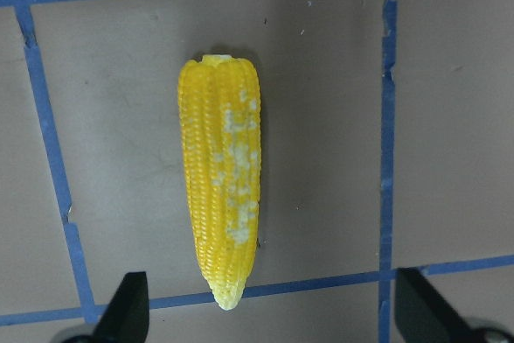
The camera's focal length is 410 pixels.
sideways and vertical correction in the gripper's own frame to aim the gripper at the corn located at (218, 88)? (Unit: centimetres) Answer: left 2.4 centimetres, up 7.5 centimetres
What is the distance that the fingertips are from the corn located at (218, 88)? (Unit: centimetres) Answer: 11.5 centimetres
